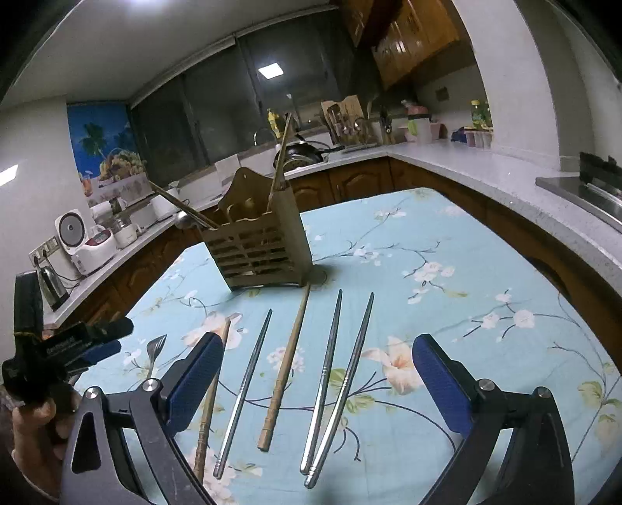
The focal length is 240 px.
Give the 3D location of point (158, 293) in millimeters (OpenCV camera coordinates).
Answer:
(-349, 63, 454)

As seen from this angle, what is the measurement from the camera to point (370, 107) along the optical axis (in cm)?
136.7

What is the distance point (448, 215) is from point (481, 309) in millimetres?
249

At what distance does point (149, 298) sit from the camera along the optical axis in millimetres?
451

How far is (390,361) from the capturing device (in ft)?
0.614

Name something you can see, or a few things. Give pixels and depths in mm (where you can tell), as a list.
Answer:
- single metal chopstick (245,384): 208 mm
- flowered tablecloth (447,241): 316 mm
- wooden utensil holder (260,248): 317 mm
- turned wooden chopstick (212,392)

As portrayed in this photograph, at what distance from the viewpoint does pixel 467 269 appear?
248 mm

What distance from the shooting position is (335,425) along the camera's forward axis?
5.95 inches

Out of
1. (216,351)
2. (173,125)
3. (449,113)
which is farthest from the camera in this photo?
(173,125)

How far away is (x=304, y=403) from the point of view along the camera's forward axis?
0.576 feet

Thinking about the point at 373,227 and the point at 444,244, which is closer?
the point at 444,244

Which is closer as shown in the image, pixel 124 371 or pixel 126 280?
pixel 124 371

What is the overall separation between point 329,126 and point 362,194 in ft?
1.994

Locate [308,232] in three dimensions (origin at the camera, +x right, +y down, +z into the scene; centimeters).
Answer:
(-1.2, -6.8, 49.0)

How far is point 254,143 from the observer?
5.797ft

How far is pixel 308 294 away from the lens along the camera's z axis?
1.011 feet

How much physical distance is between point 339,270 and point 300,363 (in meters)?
0.156

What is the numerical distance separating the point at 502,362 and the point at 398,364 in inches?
3.70
